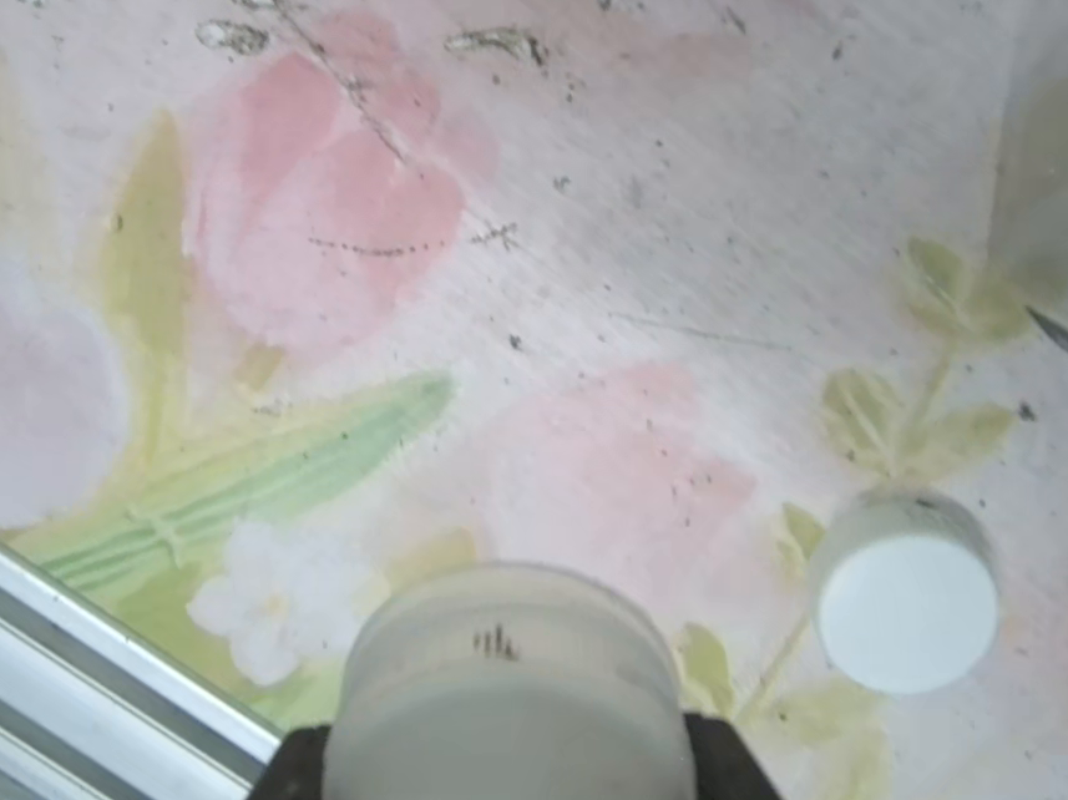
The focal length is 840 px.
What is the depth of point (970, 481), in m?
0.191
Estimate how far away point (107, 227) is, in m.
0.194
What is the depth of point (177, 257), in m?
0.195
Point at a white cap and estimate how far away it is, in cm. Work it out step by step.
Pixel: (905, 578)
Edges: (815, 598), (996, 589)
Size in pixels = sqrt((996 - 815)^2 + (598 - 589)^2) = 181 px
Actual size ≈ 3.9 cm
Depth = focal length * actual size / size in pixels = 840 * 3.9 / 181 = 18.1 cm
